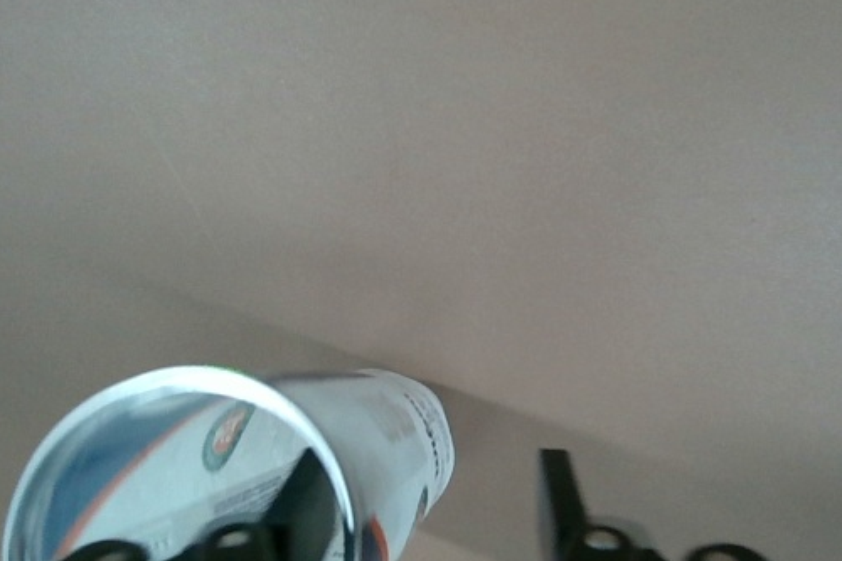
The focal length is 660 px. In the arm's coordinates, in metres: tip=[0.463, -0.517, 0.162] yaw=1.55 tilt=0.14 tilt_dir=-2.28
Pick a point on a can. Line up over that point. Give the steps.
Can: pixel (175, 454)
Going straight down, the gripper lands at: (490, 383)
Error right in the picture ≈ -0.080 m
Error up in the picture ≈ 0.007 m (measured in the arm's xy plane; from this camera angle, the point appears below the landing spot)
Picture right, in the arm's axes = (cos(yaw), sin(yaw)) = (cos(1.55), sin(1.55)) = (0.021, 1.000)
Picture up, in the arm's axes = (-sin(yaw), cos(yaw)) = (-1.000, 0.021)
Move = error right × picture right + error up × picture up = -0.080 × (0.021, 1.000) + 0.007 × (-1.000, 0.021) = (-0.009, -0.080) m
Goal = tip + move = (0.463, -0.517) + (-0.009, -0.080) = (0.454, -0.597) m
Distance to move = √((-0.009)² + (-0.080)²) = 0.081 m
Lined up before the move (within 0.02 m)? 0.081 ≥ 0.02, so no
